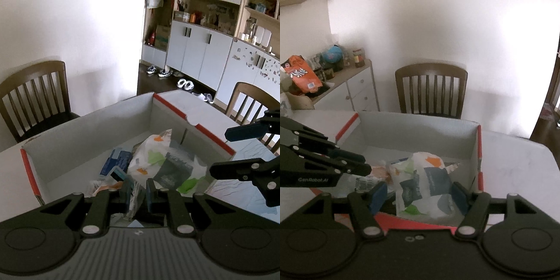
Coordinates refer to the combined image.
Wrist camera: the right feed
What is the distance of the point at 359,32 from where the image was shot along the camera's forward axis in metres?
0.901

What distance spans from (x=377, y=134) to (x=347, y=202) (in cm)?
31.3

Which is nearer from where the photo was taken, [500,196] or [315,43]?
[500,196]

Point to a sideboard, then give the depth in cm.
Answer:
(348,90), 88.1 cm

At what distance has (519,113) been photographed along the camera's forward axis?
100.4 cm

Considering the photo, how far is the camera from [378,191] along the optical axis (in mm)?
104

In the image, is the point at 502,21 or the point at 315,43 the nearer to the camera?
the point at 502,21

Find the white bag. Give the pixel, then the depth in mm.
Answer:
[426, 172], 230 mm

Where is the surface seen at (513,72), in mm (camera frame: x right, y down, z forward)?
(598, -441, 839)

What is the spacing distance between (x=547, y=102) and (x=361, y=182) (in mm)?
3104

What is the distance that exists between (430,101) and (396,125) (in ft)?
2.586

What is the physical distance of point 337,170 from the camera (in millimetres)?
148

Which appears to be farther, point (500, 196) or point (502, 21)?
point (502, 21)

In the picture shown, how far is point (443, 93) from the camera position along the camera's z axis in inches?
41.04

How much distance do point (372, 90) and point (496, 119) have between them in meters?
0.966

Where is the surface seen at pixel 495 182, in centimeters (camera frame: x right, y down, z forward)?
(16.9, 9.3, 32.0)

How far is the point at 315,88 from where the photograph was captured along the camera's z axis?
2.076 ft

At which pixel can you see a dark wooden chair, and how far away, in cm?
[431,90], 105.4 cm

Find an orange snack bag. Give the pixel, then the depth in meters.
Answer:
(301, 75), 0.560 meters

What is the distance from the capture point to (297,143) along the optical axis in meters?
0.139

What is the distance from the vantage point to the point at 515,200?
0.077 m
